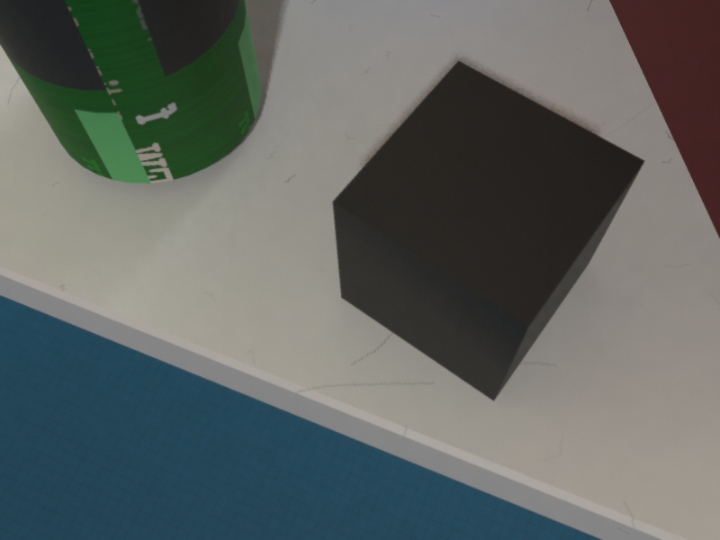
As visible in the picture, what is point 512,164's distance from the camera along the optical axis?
186 millimetres

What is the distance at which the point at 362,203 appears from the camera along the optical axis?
0.596 feet

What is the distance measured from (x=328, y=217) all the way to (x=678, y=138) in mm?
120

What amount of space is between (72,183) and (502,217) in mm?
149

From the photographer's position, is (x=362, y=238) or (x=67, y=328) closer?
(x=362, y=238)

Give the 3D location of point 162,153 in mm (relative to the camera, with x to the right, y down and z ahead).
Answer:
(-60, -36, 231)

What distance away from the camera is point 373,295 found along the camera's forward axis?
212mm

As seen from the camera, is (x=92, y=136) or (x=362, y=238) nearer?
(x=362, y=238)

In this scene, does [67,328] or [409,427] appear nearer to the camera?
[409,427]

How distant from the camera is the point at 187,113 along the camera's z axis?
221 millimetres

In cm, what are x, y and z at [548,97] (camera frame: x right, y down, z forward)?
(6.6, -6.0, 26.4)

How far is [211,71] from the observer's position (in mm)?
216

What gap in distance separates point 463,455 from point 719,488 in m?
0.069

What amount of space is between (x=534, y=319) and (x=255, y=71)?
0.431ft

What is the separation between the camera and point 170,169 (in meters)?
0.239

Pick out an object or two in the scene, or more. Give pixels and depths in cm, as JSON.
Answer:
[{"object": "cube", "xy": [476, 224], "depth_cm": 17.8}]

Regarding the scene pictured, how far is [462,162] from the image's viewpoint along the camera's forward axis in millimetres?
187

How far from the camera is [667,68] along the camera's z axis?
25.2cm
